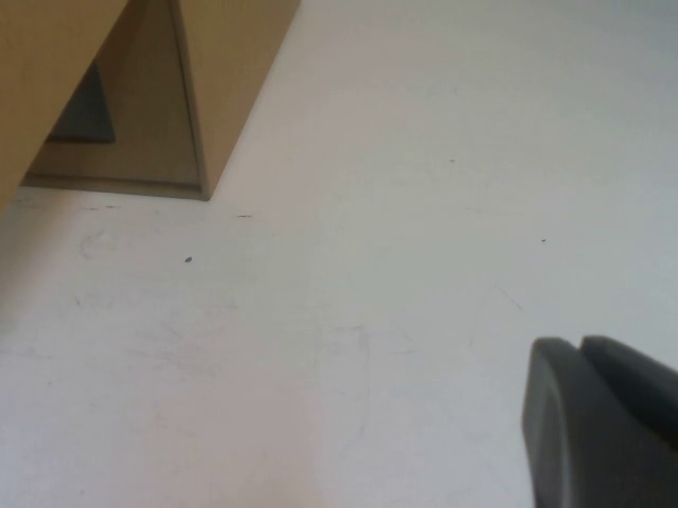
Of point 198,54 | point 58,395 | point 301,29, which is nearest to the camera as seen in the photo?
point 58,395

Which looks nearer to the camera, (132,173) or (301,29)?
(132,173)

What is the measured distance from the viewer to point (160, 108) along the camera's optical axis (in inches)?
13.63

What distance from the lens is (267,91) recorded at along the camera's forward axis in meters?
0.489

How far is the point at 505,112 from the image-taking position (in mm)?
462

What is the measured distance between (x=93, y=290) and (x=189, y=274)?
0.156 ft

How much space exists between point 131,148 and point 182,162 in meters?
0.030

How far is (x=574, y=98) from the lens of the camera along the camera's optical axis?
18.79 inches

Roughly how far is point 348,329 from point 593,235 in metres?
0.155

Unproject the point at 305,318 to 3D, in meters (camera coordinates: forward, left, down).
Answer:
(0.312, 0.012, 0.028)

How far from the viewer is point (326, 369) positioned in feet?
0.946

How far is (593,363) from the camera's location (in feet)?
0.331

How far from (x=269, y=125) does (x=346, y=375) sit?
22.6 cm

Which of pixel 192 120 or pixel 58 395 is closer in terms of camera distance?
pixel 58 395

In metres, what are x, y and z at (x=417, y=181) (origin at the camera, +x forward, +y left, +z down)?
(0.399, -0.055, -0.050)

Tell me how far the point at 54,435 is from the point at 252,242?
140 millimetres

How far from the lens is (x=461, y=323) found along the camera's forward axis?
30.9 cm

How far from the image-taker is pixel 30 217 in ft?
1.222

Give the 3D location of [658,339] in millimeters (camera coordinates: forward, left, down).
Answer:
(302, -153, 37)

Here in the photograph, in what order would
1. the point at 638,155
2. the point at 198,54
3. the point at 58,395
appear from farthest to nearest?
the point at 638,155, the point at 198,54, the point at 58,395

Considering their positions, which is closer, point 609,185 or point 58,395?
point 58,395

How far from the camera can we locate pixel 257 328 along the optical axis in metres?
0.307

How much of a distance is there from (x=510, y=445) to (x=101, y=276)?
0.710 ft
